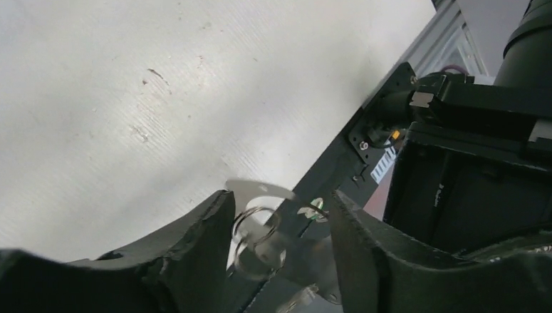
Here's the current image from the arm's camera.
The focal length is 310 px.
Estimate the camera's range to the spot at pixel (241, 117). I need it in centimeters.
40.8 centimeters
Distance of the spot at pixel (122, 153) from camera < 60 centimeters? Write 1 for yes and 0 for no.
1
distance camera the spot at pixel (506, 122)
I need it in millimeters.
118 millimeters
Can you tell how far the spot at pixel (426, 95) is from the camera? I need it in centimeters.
13.6 centimeters
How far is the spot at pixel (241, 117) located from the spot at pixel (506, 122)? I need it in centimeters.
32.2 centimeters
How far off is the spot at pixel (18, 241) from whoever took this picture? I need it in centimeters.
29.8 centimeters
